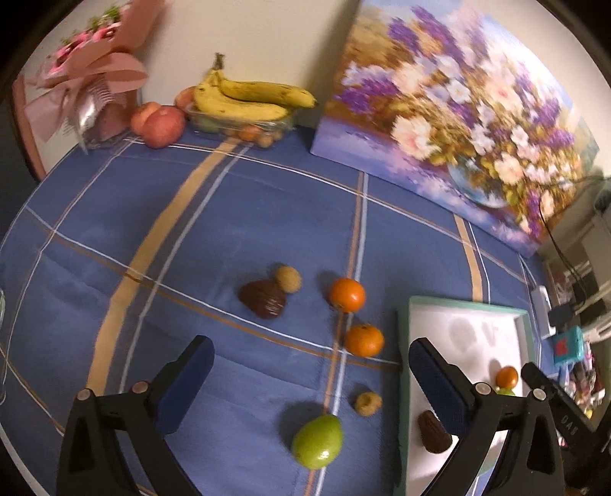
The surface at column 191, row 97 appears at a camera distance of 29 cm.
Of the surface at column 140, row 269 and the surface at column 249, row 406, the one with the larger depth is the surface at column 140, row 269.
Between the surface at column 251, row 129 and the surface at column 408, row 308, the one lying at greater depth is the surface at column 251, row 129.
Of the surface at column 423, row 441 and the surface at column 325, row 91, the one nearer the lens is the surface at column 423, row 441.
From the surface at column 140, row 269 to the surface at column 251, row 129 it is 27 cm.
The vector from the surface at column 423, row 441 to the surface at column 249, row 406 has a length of 18 cm.
